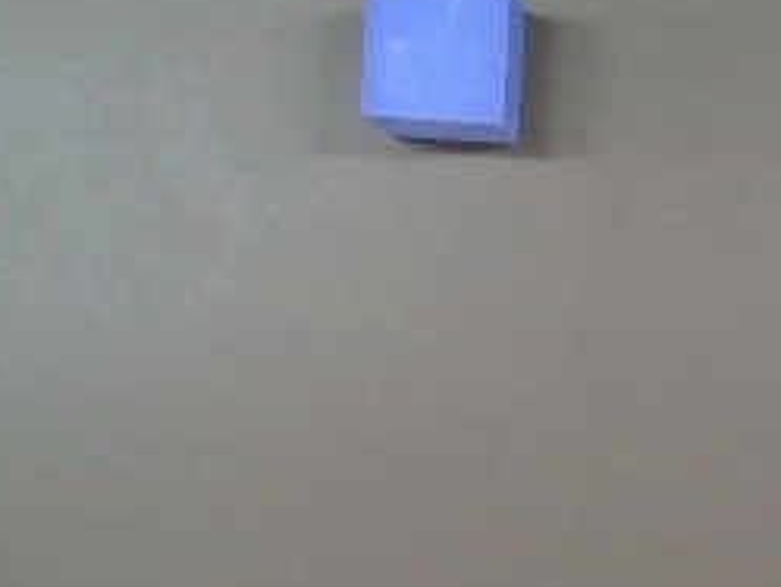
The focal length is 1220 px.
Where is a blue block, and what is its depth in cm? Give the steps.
Pixel: (446, 29)
Edge pixels: (366, 53), (523, 59)
Size in pixels = sqrt((523 - 366)**2 + (59 - 53)**2) = 157 px
Actual size ~ 6.4 cm
Depth = focal length * actual size / size in pixels = 1220 * 6.4 / 157 = 49.7 cm
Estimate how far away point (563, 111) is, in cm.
55.6
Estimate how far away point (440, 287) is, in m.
0.568
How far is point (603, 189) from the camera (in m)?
0.559
